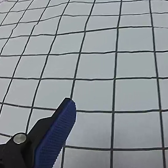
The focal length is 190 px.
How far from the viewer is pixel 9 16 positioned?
344 millimetres

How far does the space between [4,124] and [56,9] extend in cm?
20.9

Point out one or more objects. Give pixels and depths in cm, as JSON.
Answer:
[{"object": "bed", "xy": [81, 59], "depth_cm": 23.4}, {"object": "checked bedsheet", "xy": [81, 41], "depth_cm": 25.2}]

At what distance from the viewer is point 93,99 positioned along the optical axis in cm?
20.0

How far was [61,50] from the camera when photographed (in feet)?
0.828

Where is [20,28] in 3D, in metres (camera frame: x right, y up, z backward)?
(-0.115, 0.089, -0.307)

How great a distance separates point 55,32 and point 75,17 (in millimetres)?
40

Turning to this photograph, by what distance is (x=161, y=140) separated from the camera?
0.158 metres

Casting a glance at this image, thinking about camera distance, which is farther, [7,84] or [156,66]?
[7,84]

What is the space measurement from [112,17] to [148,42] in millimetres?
76

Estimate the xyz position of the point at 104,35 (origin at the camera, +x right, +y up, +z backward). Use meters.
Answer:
(0.026, 0.064, -0.246)

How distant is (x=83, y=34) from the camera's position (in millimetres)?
258

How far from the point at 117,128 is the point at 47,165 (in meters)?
0.108

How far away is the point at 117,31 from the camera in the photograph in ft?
0.802

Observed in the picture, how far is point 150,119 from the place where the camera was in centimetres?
17.1

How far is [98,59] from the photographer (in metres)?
0.227

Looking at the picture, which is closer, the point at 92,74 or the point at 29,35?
the point at 92,74

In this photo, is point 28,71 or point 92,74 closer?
point 92,74
